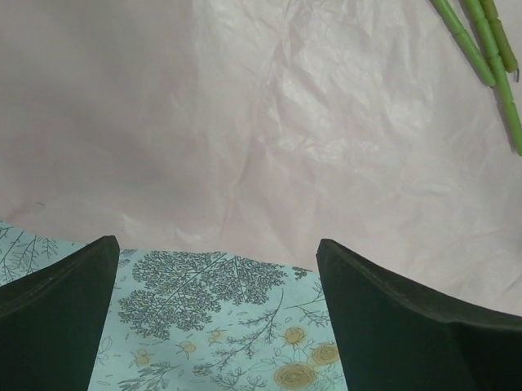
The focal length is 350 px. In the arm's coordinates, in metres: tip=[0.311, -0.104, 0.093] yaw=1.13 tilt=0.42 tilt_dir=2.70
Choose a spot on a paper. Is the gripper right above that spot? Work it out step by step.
Paper: at (245, 128)
Going straight down, the gripper lands at: (220, 170)
Error right in the image: about 0.015 m
Error up in the image: about 0.028 m
Image right, in the arm's axes = (cos(yaw), sin(yaw)) = (cos(1.13), sin(1.13)) = (0.427, 0.904)
Image up, in the arm's axes = (-sin(yaw), cos(yaw)) = (-0.904, 0.427)
Move = error right * image right + error up * image up = 0.015 * (0.427, 0.904) + 0.028 * (-0.904, 0.427) = (-0.019, 0.026) m
New position = tip + move = (0.311, -0.104) + (-0.019, 0.026) = (0.292, -0.078) m
Distance to move = sqrt((-0.019)^2 + 0.026^2) = 0.032 m
Lined up (within 0.02 m)? 0.032 >= 0.02, so no
